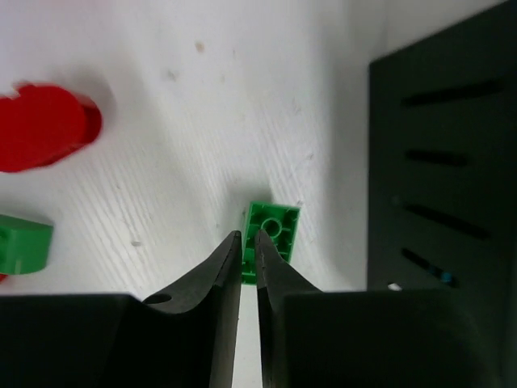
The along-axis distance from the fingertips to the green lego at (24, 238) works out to 2.9 centimeters.
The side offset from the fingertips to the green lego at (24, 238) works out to 14.6 centimeters to the left.
